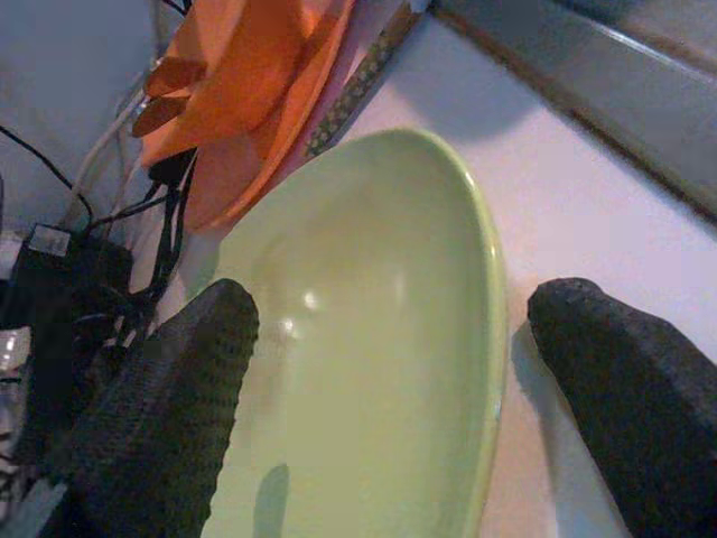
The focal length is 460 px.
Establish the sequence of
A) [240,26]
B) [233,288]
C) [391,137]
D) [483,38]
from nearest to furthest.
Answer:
[233,288], [391,137], [483,38], [240,26]

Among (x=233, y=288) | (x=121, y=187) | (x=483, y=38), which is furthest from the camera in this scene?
(x=121, y=187)

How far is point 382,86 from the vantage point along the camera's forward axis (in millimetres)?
195

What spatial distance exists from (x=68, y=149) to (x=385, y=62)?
419 millimetres

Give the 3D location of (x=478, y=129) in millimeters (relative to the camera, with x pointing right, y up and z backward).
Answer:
(37, 46, -141)

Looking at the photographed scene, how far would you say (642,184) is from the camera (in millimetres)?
96

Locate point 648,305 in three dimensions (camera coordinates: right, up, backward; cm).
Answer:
(5.9, -0.6, -9.2)

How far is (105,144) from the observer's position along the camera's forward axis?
0.471 metres

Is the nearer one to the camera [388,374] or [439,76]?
[388,374]

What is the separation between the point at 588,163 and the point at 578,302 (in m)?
0.043

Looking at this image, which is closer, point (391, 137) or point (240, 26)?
point (391, 137)

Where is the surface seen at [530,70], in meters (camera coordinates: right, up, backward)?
(0.049, 0.060, -0.129)

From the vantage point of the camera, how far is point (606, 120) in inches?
4.17

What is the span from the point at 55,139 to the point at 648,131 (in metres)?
0.533

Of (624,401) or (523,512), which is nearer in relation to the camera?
(624,401)

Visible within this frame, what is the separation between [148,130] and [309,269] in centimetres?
11.4

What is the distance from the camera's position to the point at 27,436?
33.4 centimetres

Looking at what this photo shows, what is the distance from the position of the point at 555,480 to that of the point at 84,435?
8.5cm

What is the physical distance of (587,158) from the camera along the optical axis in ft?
0.353

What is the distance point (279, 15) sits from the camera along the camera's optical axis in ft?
0.805

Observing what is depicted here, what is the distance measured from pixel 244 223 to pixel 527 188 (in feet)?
0.426

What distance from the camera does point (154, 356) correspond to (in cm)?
7.2

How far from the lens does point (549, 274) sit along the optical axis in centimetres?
10.9
